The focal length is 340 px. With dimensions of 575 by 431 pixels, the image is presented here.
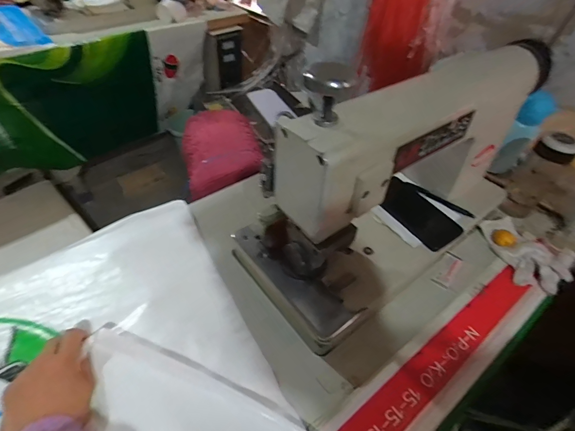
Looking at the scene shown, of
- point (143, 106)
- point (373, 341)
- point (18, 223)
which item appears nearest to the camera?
point (373, 341)

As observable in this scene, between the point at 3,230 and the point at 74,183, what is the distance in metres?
0.408

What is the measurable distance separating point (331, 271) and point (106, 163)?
162.5cm

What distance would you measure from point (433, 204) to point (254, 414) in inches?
18.01

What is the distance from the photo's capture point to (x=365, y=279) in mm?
511

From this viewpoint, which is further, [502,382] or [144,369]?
[502,382]

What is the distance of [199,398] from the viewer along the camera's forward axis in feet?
1.280

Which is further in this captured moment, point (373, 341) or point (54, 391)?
point (373, 341)

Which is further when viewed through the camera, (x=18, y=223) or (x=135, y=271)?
(x=18, y=223)

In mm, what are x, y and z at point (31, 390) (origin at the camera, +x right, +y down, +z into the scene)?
(-273, 187, 358)

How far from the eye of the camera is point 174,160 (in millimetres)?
1906

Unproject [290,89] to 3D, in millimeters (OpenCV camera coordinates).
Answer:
(18, -709, 1882)

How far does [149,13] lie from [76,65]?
0.392 meters

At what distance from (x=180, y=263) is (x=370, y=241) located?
1.040ft

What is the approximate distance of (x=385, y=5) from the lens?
1057mm

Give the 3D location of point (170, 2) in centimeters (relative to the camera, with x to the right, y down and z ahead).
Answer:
(-52.7, -95.9, 150.8)

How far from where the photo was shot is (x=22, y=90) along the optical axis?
129.4 centimetres

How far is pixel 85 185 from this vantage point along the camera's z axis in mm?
1727

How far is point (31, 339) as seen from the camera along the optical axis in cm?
43.4

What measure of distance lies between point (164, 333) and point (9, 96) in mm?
1357

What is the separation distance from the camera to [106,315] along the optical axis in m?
0.468

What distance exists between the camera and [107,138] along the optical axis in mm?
1658

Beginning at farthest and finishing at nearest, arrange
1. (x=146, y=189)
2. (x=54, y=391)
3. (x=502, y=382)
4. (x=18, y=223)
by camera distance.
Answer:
1. (x=146, y=189)
2. (x=18, y=223)
3. (x=502, y=382)
4. (x=54, y=391)
